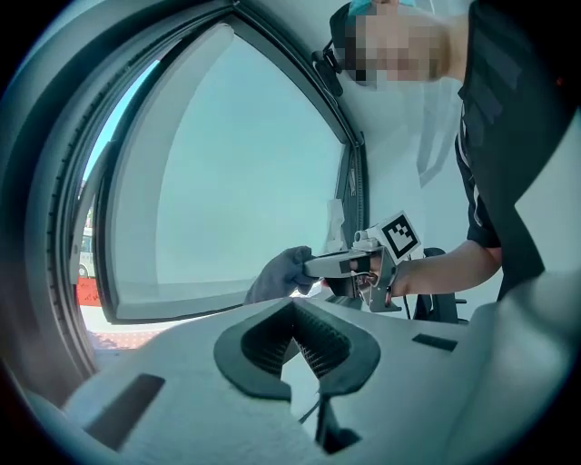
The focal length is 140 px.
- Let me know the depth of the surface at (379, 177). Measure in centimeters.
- 61.4 centimeters.
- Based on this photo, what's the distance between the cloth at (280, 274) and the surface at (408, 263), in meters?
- 0.214 meters.
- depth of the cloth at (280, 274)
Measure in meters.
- 0.204 meters.
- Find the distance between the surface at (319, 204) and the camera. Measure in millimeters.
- 611 millimeters.
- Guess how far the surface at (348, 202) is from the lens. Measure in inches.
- 27.1 inches.
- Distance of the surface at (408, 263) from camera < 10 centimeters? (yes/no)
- No.
